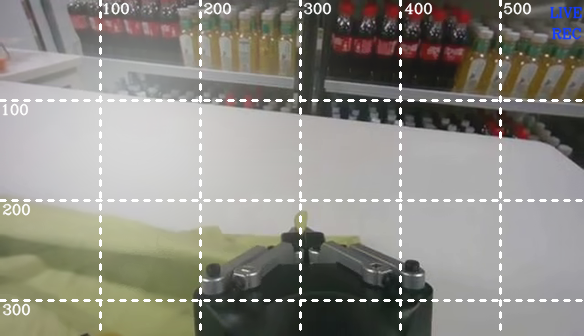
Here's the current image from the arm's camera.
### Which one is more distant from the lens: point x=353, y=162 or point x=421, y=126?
point x=421, y=126

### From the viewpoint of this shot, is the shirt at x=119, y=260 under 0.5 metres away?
yes

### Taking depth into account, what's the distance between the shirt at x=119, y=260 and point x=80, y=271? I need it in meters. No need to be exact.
around 0.03 metres

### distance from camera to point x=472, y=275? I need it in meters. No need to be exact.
around 0.29 metres

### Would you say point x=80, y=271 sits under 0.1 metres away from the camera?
no

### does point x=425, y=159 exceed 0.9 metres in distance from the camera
no

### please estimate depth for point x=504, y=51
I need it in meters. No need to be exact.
around 0.91 metres

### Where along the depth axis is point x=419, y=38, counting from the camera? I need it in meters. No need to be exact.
around 0.94 metres

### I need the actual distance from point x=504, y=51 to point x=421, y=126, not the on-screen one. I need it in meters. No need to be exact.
around 0.34 metres

